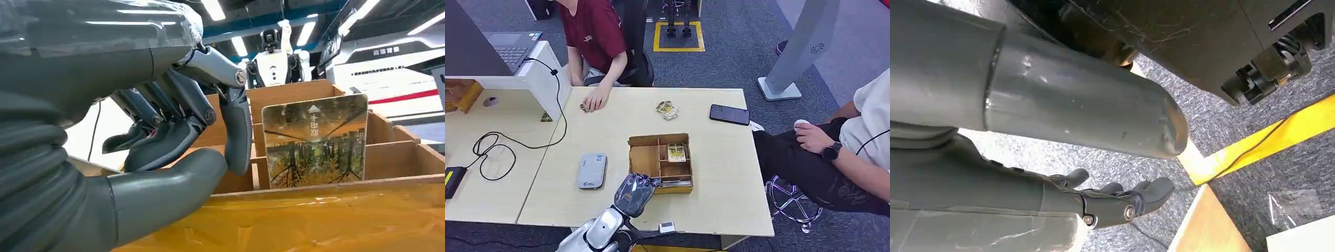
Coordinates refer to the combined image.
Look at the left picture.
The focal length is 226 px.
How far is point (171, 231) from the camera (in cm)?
10.1
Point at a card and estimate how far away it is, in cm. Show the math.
Pixel: (314, 142)
Endpoints: (265, 147), (365, 136)
Size in the image = sqrt((365 - 265)^2 + (147 - 136)^2) = 101 px
True size ≈ 4.2 cm
Depth = focal length * true size / size in the image = 226 * 4.2 / 101 = 9.4 cm
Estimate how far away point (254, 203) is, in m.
0.093
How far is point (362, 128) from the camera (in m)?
0.092
